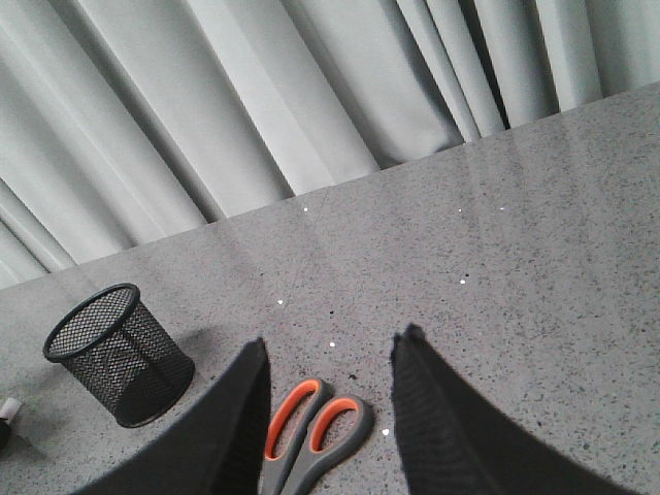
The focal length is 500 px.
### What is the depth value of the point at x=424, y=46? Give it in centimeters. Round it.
Its depth is about 57 cm.

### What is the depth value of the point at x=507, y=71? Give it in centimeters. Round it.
Its depth is about 57 cm.

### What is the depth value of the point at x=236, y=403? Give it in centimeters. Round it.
Its depth is about 9 cm.

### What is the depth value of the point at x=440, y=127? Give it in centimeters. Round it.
Its depth is about 63 cm.

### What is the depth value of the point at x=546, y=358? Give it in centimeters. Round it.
Its depth is about 32 cm.

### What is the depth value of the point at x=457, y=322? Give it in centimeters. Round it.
Its depth is about 37 cm.

